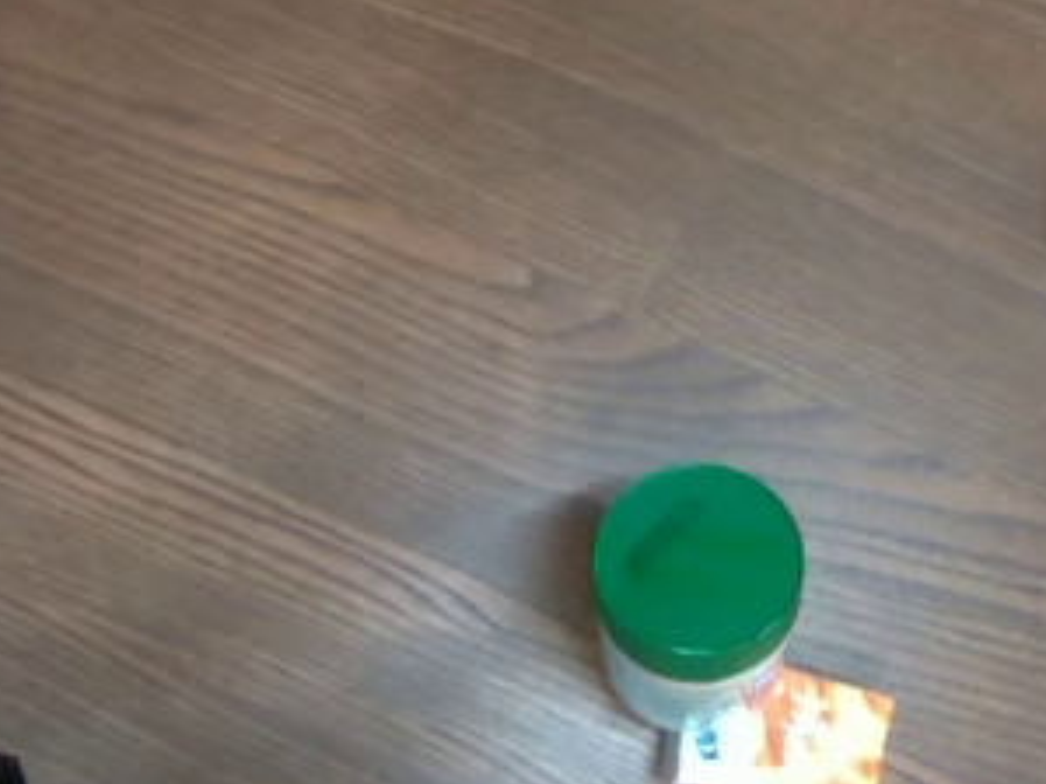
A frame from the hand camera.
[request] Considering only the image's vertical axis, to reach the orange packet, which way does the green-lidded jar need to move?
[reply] down
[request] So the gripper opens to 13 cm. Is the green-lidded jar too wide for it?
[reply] nope
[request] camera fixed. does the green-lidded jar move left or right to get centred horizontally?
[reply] left
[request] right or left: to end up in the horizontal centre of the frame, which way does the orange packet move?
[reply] left
